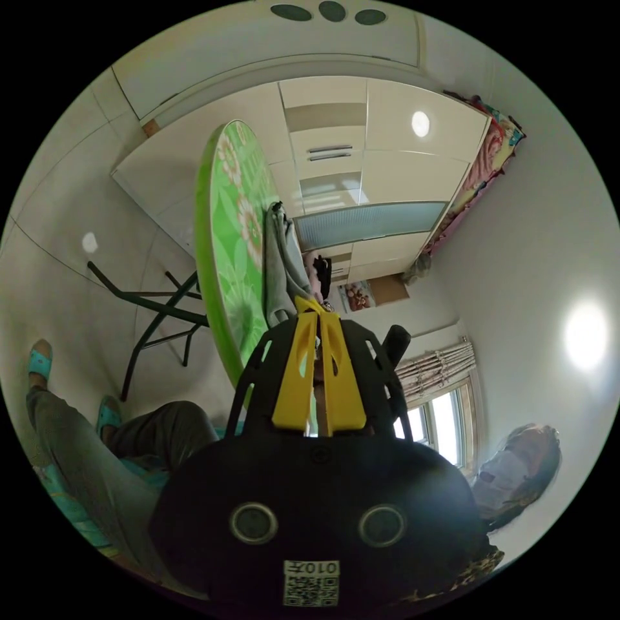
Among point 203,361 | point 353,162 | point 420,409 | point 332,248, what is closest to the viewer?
point 353,162

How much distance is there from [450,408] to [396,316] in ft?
6.832

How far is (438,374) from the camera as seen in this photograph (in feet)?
7.214

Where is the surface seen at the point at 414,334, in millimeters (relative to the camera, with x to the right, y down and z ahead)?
(1608, 305, 2579)

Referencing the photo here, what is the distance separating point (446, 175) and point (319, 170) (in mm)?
1120

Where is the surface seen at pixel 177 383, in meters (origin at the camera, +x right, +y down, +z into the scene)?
(-0.847, 0.427, 0.909)

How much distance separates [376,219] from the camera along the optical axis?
1.466 meters

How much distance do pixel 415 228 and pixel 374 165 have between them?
1.028 meters

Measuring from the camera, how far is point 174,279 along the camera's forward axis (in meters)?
0.985

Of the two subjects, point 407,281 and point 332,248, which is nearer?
point 332,248

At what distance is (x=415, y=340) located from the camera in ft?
8.284

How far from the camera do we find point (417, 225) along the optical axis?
1.616 meters

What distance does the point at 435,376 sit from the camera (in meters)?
2.205

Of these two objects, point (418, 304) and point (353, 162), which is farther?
point (418, 304)

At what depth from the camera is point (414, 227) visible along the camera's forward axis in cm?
164.8

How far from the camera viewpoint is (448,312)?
2.599 m

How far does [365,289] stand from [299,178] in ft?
7.023

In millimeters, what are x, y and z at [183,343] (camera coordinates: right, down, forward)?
(-900, 194, 1066)

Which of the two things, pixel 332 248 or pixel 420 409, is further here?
pixel 420 409

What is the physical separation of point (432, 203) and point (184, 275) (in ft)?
7.432

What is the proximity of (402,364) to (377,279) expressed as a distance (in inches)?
54.78

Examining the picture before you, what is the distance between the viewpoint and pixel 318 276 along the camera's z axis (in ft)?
5.737

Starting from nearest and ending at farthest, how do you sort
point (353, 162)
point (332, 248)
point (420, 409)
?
point (353, 162) → point (332, 248) → point (420, 409)
